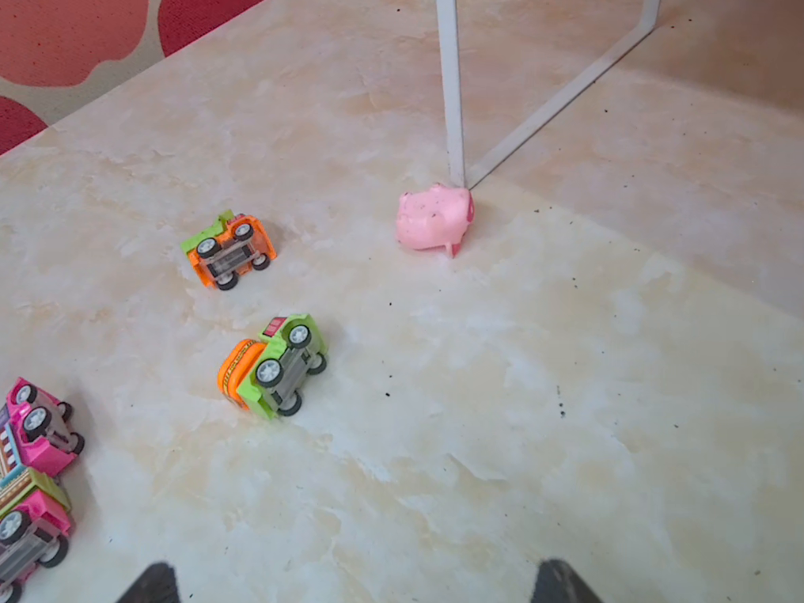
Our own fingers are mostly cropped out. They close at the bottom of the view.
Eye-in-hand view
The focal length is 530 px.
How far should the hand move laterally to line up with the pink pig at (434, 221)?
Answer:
0.046 m right.
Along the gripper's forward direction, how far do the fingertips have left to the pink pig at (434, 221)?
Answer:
0.206 m.
